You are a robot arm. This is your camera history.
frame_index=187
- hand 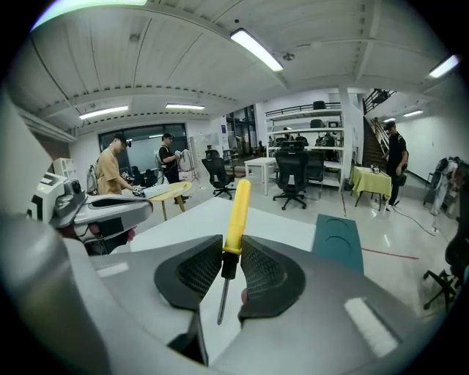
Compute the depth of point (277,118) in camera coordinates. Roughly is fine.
Approximately 2.7 meters
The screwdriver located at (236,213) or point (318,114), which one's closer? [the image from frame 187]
The screwdriver located at (236,213)
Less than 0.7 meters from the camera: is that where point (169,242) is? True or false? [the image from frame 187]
True
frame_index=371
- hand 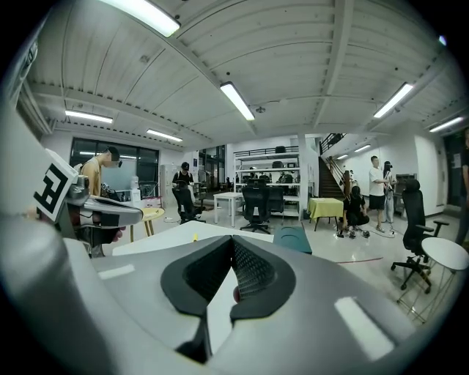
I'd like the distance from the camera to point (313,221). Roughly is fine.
Approximately 2.5 meters
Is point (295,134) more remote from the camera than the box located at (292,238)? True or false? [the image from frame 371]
True
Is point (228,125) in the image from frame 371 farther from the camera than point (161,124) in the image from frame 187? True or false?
False
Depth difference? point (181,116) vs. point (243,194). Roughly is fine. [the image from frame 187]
Approximately 4.1 meters
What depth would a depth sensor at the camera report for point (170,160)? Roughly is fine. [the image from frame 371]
Approximately 4.9 meters
